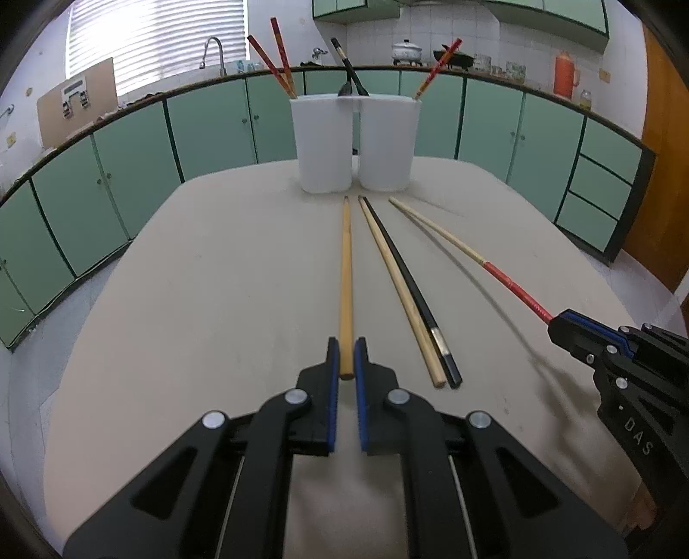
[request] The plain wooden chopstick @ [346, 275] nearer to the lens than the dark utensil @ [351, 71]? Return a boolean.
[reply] true
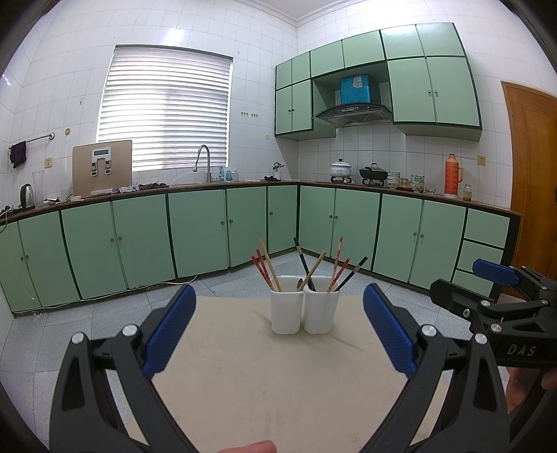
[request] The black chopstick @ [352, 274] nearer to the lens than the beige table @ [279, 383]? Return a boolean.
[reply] false
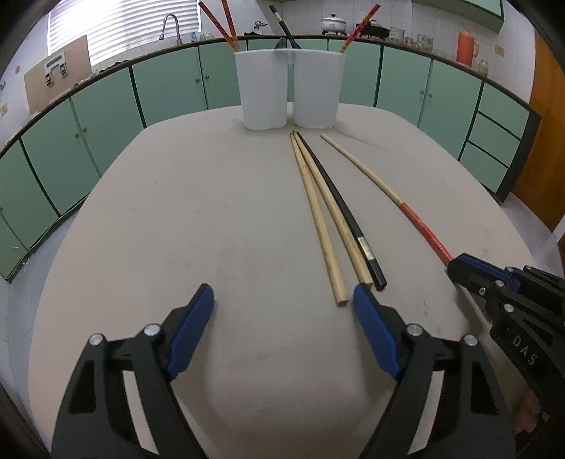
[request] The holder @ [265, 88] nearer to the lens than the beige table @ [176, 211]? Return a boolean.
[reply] false
